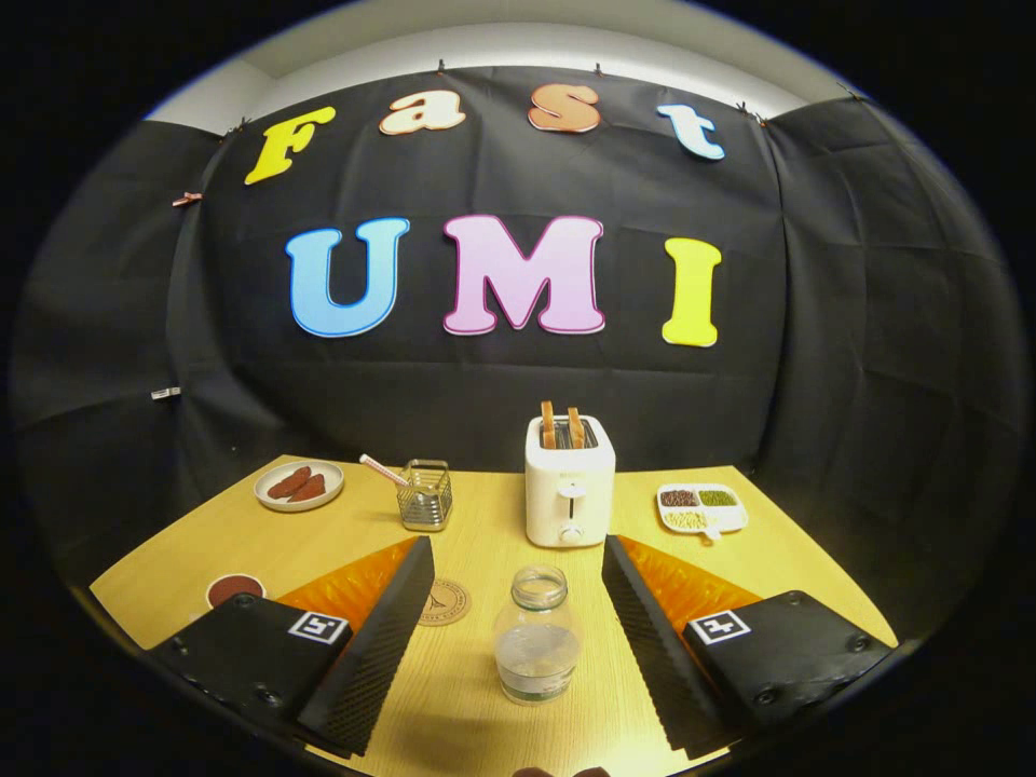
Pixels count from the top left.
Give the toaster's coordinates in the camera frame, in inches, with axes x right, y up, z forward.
[2.1, -3.8, 16.8]
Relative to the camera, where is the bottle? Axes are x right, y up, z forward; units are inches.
[0.2, -5.9, 6.7]
